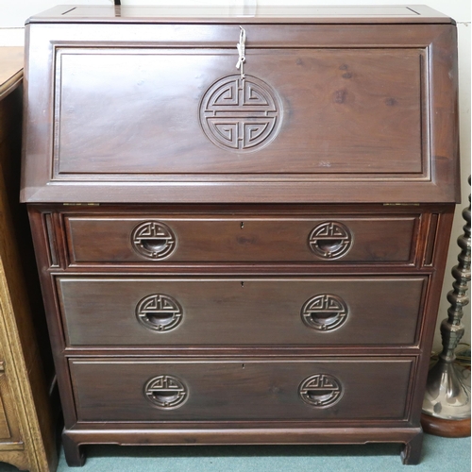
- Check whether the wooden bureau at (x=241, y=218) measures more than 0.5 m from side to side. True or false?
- True.
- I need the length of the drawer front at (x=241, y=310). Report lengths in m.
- ~0.79 m.
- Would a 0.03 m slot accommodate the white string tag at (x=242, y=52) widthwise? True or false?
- True.
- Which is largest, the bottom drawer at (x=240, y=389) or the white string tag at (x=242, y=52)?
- The bottom drawer.
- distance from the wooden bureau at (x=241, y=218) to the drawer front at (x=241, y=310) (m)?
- ~0.23 m.
